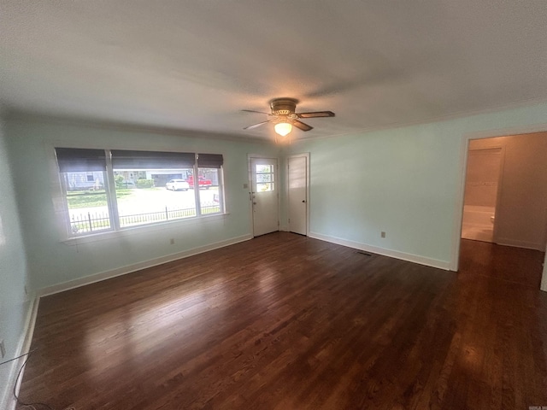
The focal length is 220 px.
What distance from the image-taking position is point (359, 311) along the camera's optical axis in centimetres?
256

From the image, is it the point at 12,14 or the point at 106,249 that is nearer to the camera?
the point at 12,14

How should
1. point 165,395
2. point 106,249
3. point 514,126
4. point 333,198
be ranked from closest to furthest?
1. point 165,395
2. point 514,126
3. point 106,249
4. point 333,198

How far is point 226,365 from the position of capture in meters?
1.88

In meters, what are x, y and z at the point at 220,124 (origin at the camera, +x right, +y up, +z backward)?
(-0.84, 1.30, -3.58)

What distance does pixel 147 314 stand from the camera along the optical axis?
2584 mm

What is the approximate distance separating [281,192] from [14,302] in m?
5.00

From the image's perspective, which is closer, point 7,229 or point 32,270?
point 7,229

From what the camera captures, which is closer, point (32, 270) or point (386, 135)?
point (32, 270)

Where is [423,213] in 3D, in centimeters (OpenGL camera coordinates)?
(251, -14, -372)

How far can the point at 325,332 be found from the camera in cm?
224

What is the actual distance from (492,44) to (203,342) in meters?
3.24

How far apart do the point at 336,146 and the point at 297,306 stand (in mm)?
3420

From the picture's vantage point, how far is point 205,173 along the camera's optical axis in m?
4.64

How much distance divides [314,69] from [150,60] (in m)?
1.21

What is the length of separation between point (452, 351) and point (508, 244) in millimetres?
4159

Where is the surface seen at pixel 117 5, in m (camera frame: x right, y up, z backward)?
(-0.75, 0.95, -1.07)

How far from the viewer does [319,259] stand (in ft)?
13.4

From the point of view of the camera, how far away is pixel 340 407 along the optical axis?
4.95 feet

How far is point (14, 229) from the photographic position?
2.43m

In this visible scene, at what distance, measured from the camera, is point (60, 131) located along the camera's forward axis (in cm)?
305

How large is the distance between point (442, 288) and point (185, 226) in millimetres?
4282

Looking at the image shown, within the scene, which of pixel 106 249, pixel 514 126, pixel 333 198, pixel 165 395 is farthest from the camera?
pixel 333 198
